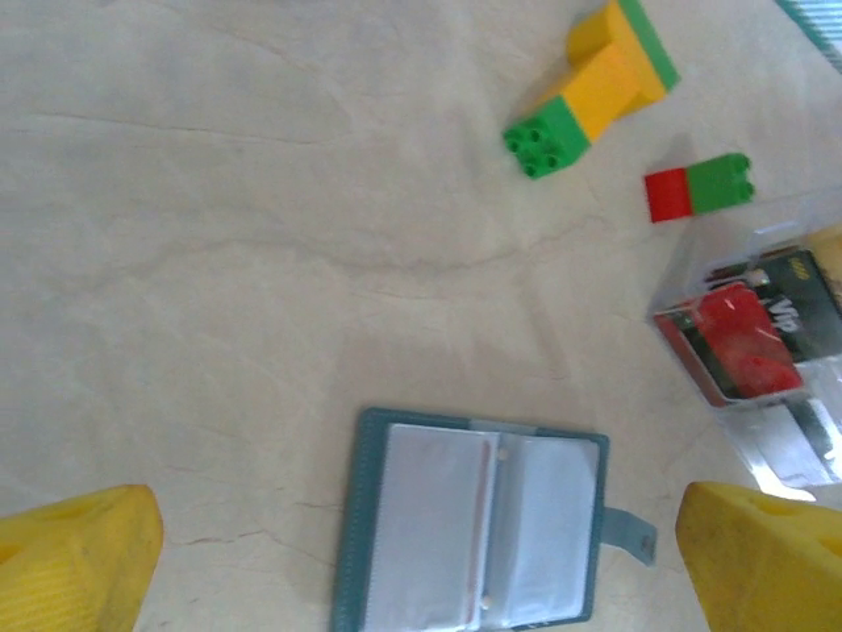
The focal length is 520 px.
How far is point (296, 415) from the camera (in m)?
0.218
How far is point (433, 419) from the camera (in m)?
0.248
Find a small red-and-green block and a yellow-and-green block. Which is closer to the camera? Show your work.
Small red-and-green block: at (712, 184), depth ≈ 31.7 cm
Yellow-and-green block: at (624, 73), depth ≈ 28.6 cm
Comparison: 28.6 < 31.7
Answer: yellow-and-green block
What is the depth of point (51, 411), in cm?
17.6
